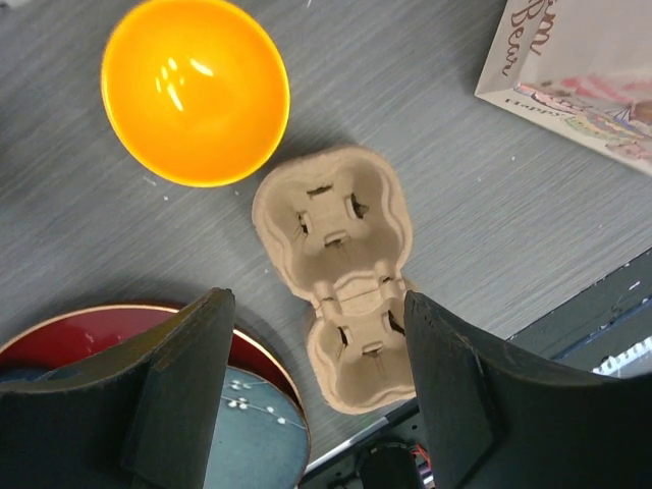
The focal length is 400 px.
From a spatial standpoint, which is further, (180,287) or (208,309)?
(180,287)

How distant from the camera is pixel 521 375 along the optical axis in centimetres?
6.7

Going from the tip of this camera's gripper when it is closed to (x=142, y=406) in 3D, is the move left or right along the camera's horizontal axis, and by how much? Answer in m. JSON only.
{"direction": "left", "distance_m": 0.031}

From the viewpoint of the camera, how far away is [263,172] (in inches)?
12.74

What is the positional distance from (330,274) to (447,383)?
206 mm

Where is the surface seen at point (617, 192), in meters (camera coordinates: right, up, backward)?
(0.278, 0.052, -0.378)

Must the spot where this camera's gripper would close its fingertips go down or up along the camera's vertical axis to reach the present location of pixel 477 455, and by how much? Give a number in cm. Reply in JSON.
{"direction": "down", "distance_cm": 2.4}

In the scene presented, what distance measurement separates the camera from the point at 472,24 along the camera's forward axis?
12.04 inches

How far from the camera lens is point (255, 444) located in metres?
0.40

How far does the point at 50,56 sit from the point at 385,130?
0.25 metres

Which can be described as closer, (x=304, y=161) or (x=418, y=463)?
(x=304, y=161)

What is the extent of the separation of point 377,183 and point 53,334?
0.939ft

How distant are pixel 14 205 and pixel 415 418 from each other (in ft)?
1.39

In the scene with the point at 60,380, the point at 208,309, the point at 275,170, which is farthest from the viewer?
the point at 275,170

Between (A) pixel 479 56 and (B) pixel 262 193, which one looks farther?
(A) pixel 479 56

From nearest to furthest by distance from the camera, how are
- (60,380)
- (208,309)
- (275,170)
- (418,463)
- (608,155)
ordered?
(60,380)
(208,309)
(275,170)
(608,155)
(418,463)

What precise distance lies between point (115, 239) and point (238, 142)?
0.463 ft

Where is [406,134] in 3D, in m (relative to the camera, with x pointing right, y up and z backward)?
(0.066, 0.092, -0.329)

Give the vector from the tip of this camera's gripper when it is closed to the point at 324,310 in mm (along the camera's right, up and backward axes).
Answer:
(2, -31, -159)

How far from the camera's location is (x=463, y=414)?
88 mm

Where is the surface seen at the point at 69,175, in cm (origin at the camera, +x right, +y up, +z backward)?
(-19.7, 5.4, -30.3)

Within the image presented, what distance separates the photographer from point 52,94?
0.28 m

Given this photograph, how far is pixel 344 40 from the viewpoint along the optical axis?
29.7 cm

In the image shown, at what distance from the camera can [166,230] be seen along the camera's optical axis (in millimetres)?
329

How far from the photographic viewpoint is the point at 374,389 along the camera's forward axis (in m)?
0.34

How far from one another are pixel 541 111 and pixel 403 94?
4.05 inches

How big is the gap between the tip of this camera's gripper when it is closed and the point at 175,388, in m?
0.07
